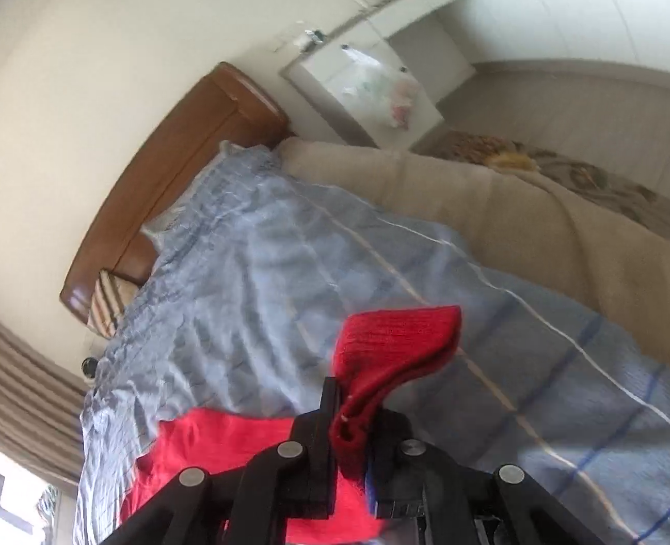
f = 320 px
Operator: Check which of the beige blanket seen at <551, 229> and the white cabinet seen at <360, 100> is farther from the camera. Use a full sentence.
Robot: Between the beige blanket seen at <551, 229> and the white cabinet seen at <360, 100>, the more distant from the lens is the white cabinet.
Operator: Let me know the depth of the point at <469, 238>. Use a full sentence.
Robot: From the viewpoint of this photo, the point at <469, 238> is 298 millimeters away.
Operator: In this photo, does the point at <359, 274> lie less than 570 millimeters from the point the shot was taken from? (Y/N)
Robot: Y
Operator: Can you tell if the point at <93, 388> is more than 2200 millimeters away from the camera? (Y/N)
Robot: N
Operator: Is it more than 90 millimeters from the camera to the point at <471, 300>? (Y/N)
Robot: Y
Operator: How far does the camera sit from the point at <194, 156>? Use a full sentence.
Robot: The range from the camera to the point at <194, 156> is 1506 millimeters.
